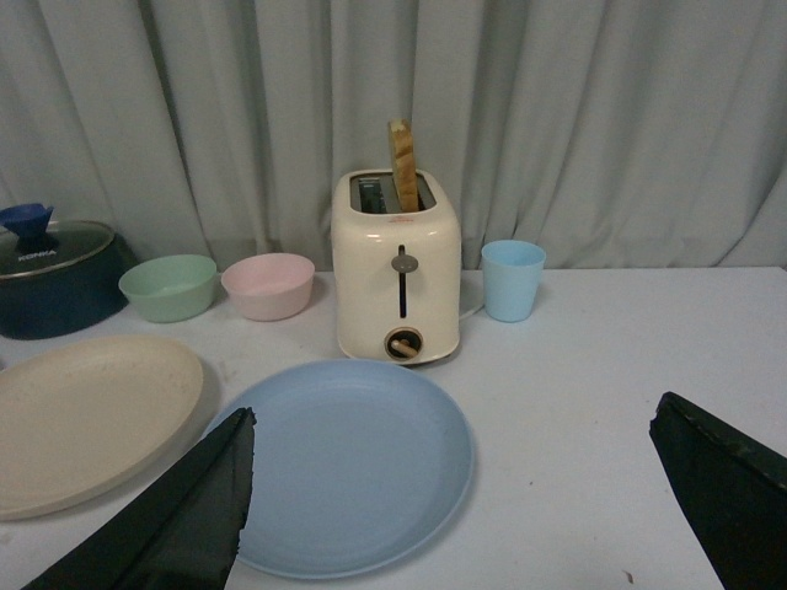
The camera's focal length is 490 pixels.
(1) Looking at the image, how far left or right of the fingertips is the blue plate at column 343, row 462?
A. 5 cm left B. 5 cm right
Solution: A
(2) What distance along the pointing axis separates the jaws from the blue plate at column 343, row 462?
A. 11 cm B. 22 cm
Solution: B
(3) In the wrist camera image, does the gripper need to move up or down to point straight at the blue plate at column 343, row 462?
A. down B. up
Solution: A
